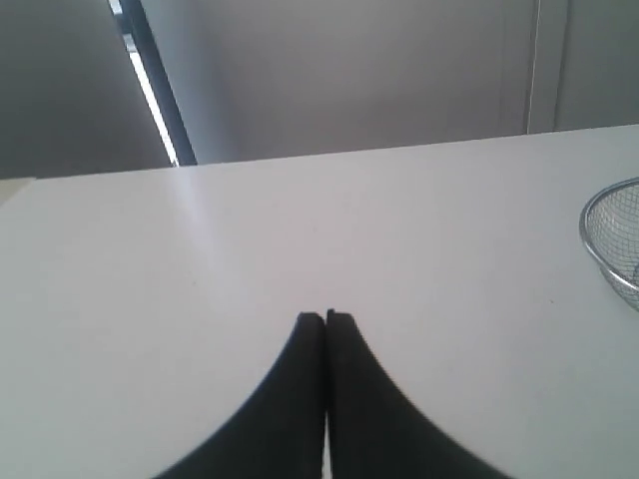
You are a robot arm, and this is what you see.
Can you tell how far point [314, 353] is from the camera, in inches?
3.7 in
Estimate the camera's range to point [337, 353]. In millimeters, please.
94 mm
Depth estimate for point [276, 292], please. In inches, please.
20.3 in
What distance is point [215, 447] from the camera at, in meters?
0.066 m
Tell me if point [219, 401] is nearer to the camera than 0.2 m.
no
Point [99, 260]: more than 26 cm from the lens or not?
yes
